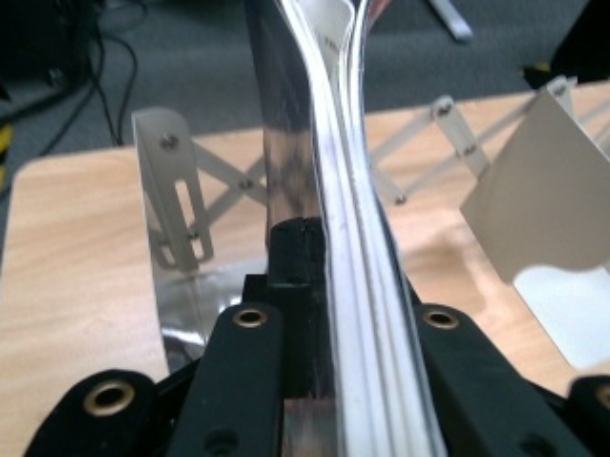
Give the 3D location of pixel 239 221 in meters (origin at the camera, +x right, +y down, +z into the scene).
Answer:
(-0.058, -0.006, 0.359)

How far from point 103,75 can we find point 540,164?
143.3 centimetres

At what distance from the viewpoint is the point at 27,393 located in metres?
0.271

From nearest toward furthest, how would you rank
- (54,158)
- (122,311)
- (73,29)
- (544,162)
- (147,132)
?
1. (147,132)
2. (544,162)
3. (122,311)
4. (54,158)
5. (73,29)

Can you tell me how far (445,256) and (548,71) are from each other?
1495mm

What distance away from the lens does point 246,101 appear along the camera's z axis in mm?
1334

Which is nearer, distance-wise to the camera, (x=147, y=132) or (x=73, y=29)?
(x=147, y=132)

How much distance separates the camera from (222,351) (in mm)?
66

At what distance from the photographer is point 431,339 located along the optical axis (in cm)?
7.1

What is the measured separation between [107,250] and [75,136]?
104.4 cm

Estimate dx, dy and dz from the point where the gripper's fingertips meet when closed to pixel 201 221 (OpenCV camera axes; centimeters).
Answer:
(-7.5, -1.1, 16.5)

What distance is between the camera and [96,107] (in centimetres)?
125.7

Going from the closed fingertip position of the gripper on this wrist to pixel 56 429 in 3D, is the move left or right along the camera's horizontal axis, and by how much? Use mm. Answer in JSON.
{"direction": "left", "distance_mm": 37}

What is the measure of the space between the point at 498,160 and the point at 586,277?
0.147 m

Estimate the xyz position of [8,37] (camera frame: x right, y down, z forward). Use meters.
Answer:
(-0.861, -0.557, 1.135)

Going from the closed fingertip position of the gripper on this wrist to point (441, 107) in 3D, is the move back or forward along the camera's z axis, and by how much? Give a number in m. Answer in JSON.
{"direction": "forward", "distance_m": 0.125}

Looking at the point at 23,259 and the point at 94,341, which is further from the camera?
the point at 23,259

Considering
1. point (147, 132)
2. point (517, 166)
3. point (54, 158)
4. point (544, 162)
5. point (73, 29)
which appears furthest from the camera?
point (73, 29)

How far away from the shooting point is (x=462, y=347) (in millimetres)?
70

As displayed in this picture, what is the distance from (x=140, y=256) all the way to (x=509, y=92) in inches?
60.34

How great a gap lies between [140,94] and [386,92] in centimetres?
82.3

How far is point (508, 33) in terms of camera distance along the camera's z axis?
1704mm

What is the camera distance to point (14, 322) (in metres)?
0.294

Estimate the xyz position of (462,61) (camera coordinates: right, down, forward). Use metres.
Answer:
(0.583, -0.622, 1.570)

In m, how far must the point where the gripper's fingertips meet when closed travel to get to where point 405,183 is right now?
0.304

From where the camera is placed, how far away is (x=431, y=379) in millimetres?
65

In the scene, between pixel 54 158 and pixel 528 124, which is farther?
pixel 54 158
